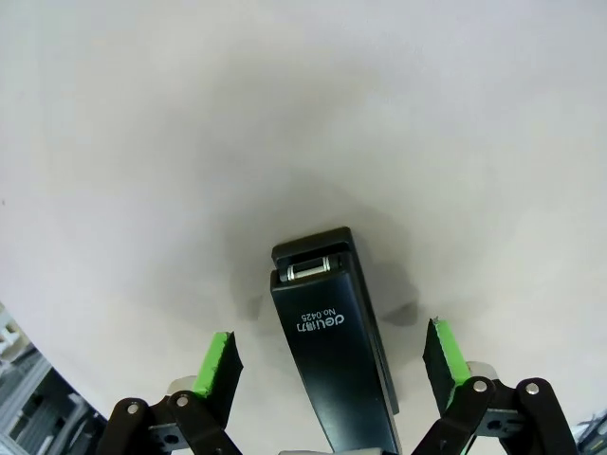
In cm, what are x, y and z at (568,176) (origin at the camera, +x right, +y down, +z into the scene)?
(11.9, -2.5, 12.1)

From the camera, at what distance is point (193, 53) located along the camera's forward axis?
0.113 m

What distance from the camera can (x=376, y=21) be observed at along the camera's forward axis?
0.105 metres

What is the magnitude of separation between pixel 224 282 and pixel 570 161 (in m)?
0.169

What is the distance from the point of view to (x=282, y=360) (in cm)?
17.3

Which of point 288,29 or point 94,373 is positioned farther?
point 94,373

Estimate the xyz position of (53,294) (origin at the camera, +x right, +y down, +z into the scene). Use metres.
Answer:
(-0.154, 0.038, 0.169)

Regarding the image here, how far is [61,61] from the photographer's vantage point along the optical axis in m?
0.113

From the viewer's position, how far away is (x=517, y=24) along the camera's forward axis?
0.098 m

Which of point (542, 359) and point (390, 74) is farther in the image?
point (542, 359)

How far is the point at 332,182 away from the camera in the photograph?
132 mm

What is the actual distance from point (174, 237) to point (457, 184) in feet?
0.402

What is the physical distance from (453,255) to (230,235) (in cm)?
9.7

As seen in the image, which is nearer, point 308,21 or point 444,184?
point 308,21

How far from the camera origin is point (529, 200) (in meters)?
0.128

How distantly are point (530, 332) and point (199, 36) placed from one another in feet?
0.707

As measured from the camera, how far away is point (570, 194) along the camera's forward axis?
4.91 inches
